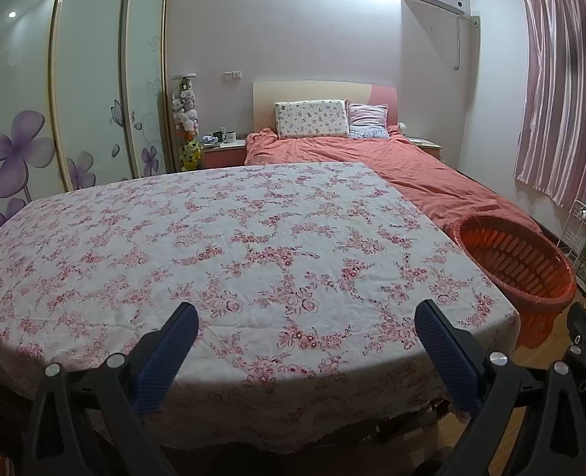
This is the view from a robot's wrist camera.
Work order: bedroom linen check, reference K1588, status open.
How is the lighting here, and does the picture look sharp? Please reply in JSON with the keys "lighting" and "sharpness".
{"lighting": "soft indoor light, darker towards the bottom", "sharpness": "mostly clear"}
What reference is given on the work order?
The reference on the work order is K1588.
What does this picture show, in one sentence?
It shows a bedroom seen from behind a robot gripper, with a flower-patterned cloth spread over a large surface in front of a bed.
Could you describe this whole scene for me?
A large surface covered with a white cloth in a red floral print fills the foreground, with dark gripper fingers reaching in from the bottom corners. Behind it is a bed with coral-coloured bedding and two pillows, and a reddish-orange basket or tub sits to the right. Pale panels with purple flowers line the left side, and a pinkish curtain hangs on the right.
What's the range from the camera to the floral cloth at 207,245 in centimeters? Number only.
35.0
